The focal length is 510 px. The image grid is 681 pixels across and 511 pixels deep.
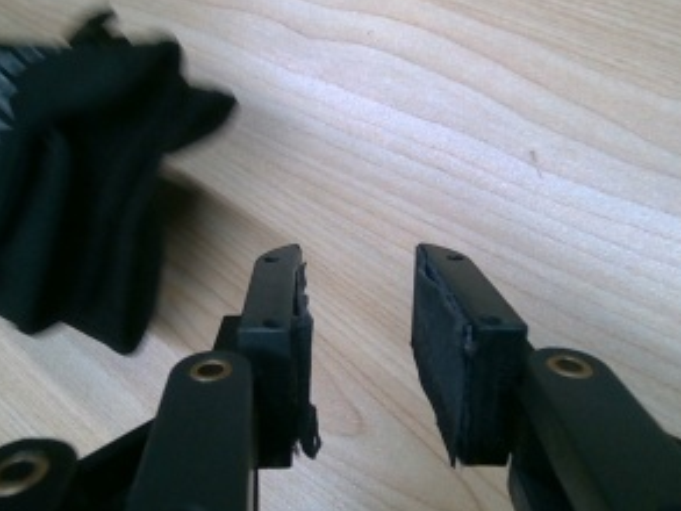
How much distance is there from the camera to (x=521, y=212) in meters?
0.162

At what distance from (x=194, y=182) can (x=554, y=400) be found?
15.4 cm

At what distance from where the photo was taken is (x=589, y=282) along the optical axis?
0.153 metres

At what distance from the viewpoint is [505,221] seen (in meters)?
0.162

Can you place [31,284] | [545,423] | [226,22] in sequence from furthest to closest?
[226,22] → [31,284] → [545,423]

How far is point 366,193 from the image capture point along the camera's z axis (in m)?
0.173

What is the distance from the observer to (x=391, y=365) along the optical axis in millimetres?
157

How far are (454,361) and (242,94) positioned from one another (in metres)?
0.149

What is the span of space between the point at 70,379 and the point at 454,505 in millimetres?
134

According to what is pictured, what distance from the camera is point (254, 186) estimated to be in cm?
18.1

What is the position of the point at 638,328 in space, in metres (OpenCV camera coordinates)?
(0.085, 0.021, 0.148)

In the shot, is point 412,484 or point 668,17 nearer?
point 412,484

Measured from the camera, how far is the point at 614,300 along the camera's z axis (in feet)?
0.495

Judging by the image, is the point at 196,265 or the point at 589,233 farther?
the point at 196,265

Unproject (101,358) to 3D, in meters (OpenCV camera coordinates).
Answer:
(-0.085, 0.037, 0.175)

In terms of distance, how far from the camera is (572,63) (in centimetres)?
17.1

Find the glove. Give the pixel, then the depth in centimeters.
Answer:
[42,182], 13.2 centimeters

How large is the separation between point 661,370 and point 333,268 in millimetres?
98
